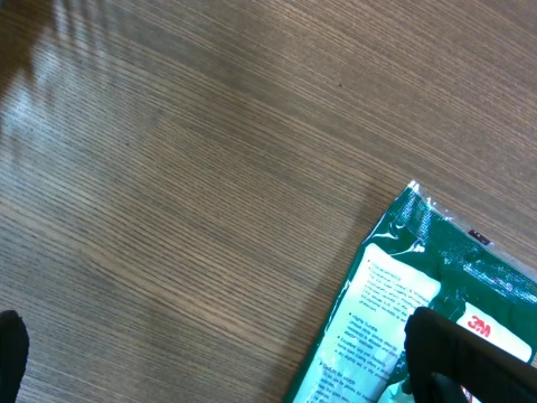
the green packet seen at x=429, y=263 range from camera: 9.0 inches
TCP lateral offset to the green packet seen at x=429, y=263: 5.3 inches right
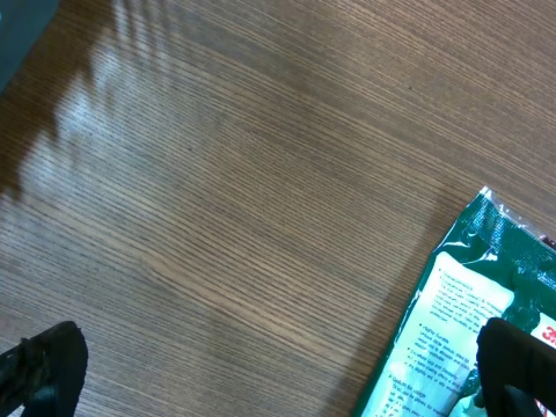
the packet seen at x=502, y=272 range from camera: 9.0 inches
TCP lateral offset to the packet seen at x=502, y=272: 5.3 inches right
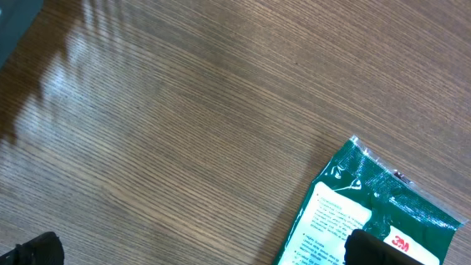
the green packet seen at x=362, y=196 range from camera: 9.0 inches
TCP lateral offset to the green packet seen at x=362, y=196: 5.3 inches right
